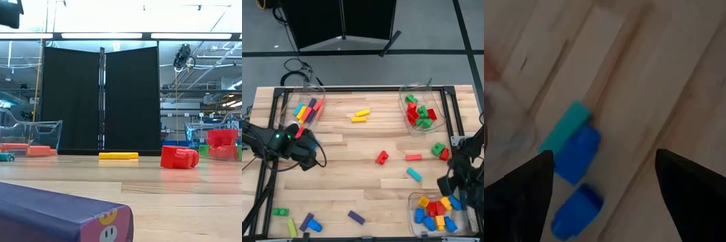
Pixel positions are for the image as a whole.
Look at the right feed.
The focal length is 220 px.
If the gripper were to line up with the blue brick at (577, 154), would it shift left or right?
left
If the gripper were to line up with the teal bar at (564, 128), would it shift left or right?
left
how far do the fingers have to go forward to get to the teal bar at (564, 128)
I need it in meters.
0.130 meters
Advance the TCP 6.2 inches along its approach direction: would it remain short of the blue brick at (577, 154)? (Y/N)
N
